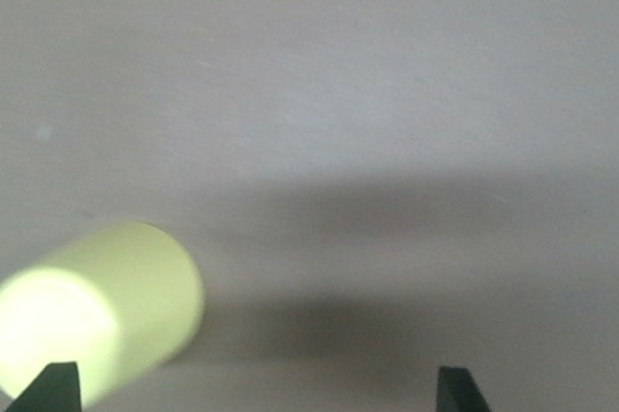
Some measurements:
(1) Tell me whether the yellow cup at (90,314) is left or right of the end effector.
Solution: Left.
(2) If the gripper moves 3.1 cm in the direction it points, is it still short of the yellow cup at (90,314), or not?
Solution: Yes.
